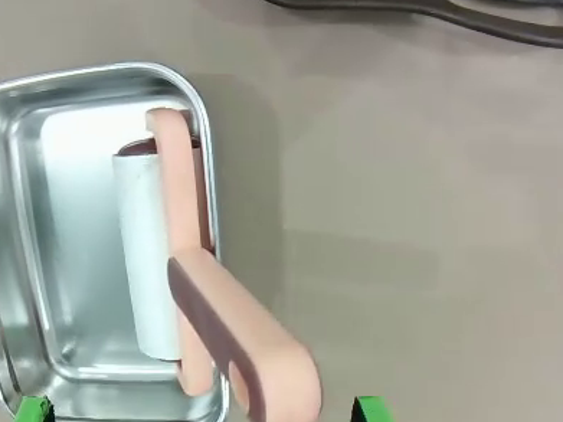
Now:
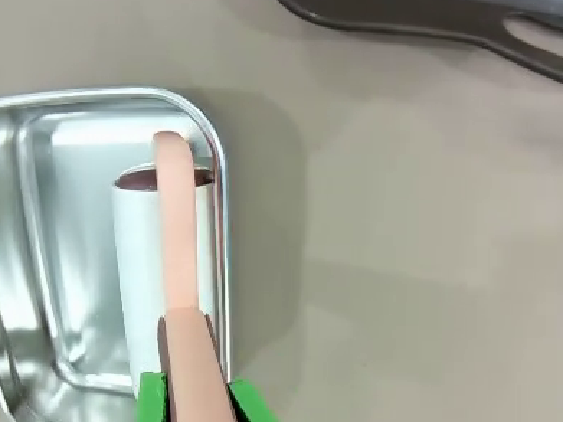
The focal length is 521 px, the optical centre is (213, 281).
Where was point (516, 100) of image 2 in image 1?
[462, 64]
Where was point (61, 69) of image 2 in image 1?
[48, 68]
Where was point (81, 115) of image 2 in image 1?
[68, 107]
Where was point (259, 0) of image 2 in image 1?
out of view
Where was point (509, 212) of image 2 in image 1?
[468, 167]
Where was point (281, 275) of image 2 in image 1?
[263, 246]
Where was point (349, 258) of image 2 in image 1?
[325, 223]
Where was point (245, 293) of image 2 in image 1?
[230, 266]
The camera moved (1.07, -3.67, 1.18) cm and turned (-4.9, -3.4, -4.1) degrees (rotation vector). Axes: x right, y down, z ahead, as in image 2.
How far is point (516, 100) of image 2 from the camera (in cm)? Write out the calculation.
Match in image 1: (462, 64)
Lens distortion: too large to triangulate
Depth by eye ~ 19.7 cm
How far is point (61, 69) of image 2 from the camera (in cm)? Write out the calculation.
Match in image 1: (48, 68)
Lens distortion: too large to triangulate
Depth by eye ~ 23.5 cm
